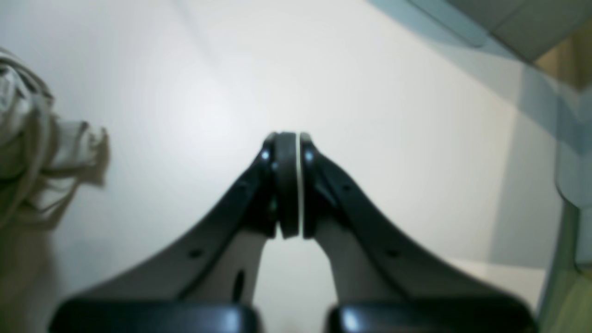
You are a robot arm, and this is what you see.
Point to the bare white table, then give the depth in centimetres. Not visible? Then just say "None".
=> (370, 115), 34.8 cm
